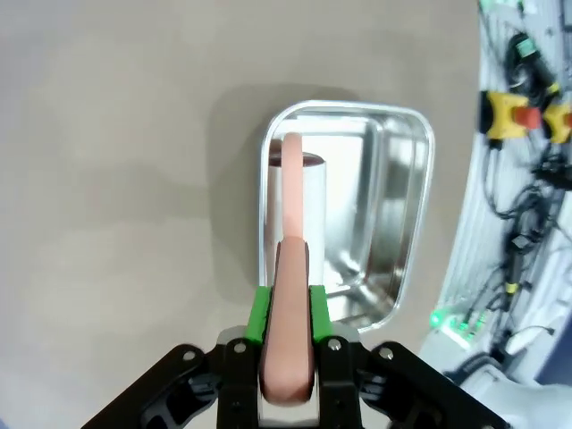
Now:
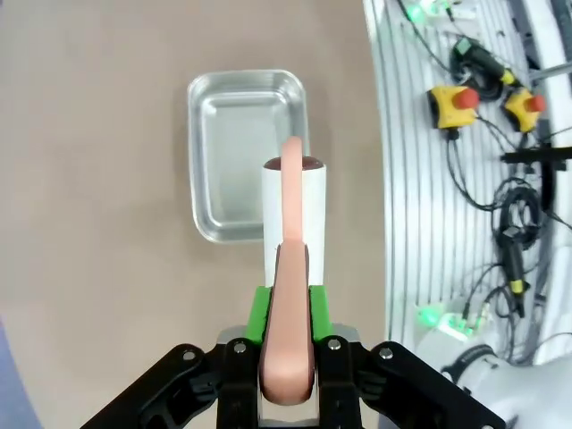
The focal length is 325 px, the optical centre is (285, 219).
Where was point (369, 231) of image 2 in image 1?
[430, 282]
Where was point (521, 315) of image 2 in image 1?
[506, 311]
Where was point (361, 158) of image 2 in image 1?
[443, 205]
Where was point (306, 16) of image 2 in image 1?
out of view
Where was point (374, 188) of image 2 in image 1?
[447, 237]
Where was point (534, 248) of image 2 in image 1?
[533, 252]
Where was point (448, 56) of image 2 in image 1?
[504, 50]
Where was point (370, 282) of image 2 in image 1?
[417, 328]
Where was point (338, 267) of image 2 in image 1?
[392, 320]
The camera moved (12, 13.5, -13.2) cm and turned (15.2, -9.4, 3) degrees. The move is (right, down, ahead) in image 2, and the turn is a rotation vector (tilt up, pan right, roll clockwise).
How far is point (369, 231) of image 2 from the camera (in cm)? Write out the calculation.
Match in image 1: (430, 282)
Lens distortion: too large to triangulate
Depth: about 42.5 cm
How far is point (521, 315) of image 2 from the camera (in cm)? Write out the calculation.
Match in image 1: (506, 311)
Lens distortion: too large to triangulate
Depth: about 65.6 cm
